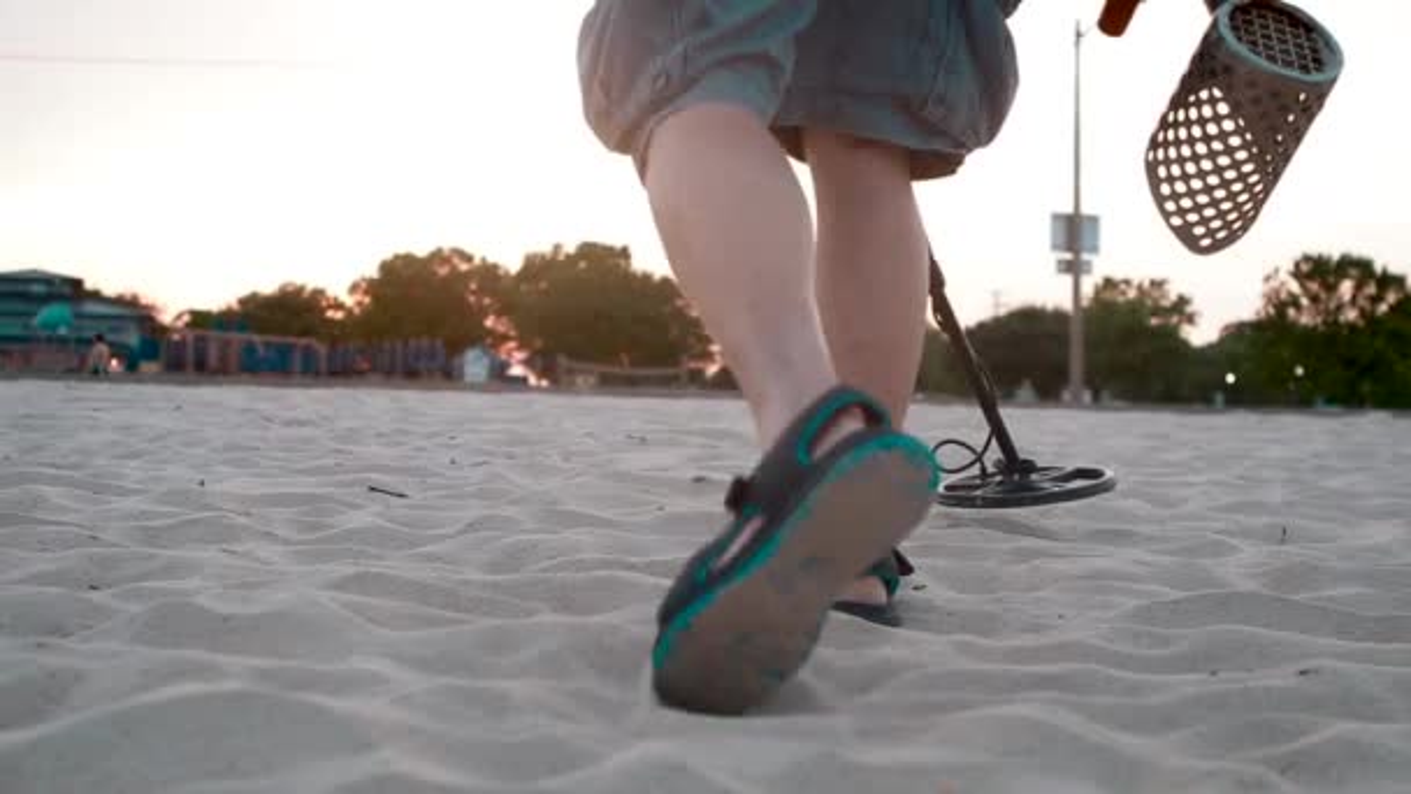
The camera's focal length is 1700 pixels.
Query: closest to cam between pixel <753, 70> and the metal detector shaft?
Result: When pixel <753, 70> and the metal detector shaft are compared by distance to the camera, the closer is pixel <753, 70>.
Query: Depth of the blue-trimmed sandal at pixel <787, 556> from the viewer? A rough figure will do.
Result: Along the camera's viewing axis, the blue-trimmed sandal at pixel <787, 556> is 4 feet out.
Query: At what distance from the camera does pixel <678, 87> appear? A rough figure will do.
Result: In camera coordinates, pixel <678, 87> has a depth of 4 feet.
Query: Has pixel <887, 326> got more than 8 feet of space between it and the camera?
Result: no
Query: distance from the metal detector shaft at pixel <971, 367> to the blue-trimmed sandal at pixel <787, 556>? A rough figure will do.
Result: A straight line from the metal detector shaft at pixel <971, 367> to the blue-trimmed sandal at pixel <787, 556> would be 3 feet long.
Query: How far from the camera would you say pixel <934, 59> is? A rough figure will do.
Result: Measured from the camera, pixel <934, 59> is 5 feet away.
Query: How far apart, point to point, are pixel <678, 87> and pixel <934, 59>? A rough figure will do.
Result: Pixel <934, 59> lies at a distance from pixel <678, 87> of about 1 foot.
